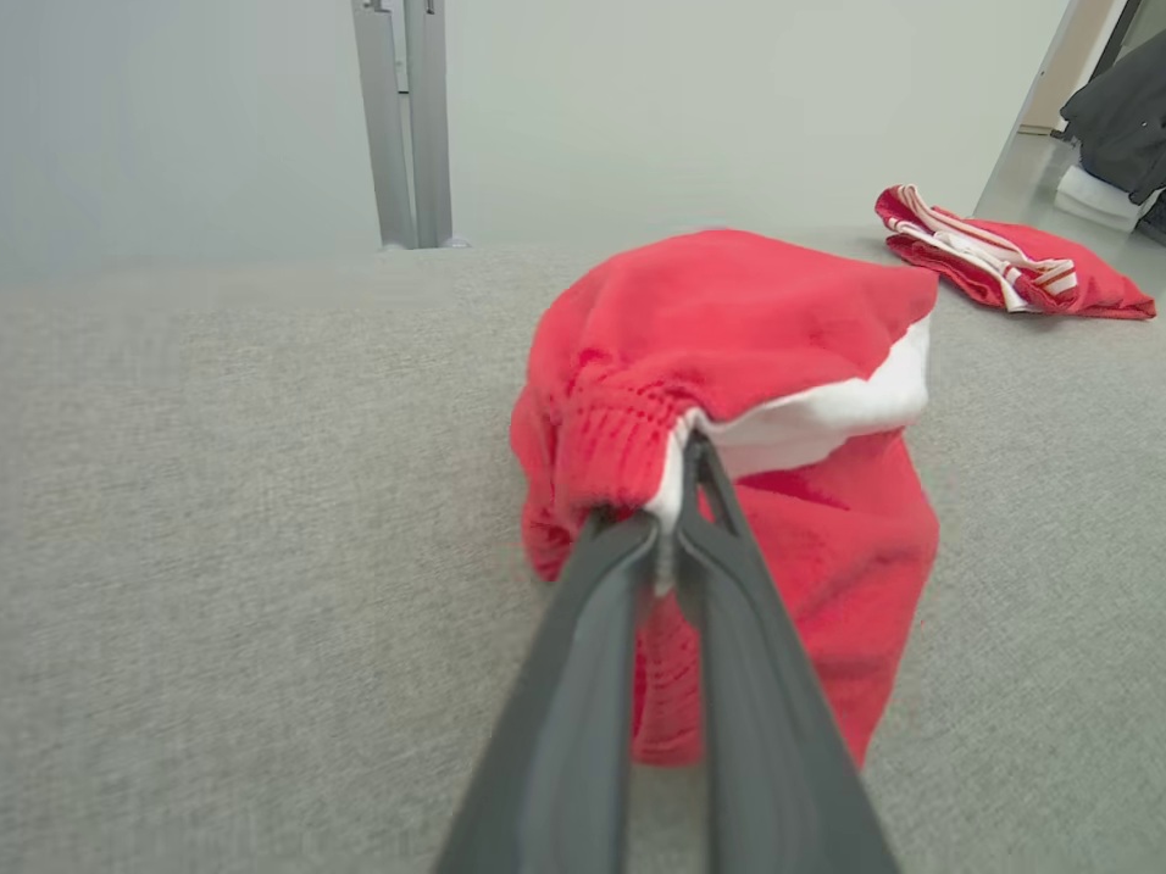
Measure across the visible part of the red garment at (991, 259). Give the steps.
Real span ≈ 24.6 cm
Opposite edges: (886, 223), (1154, 316)
Span in pixels = √((1154 − 886)² + (316 − 223)²) = 284 px
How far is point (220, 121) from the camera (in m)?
0.52
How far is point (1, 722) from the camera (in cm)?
13.7
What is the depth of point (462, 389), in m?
0.26
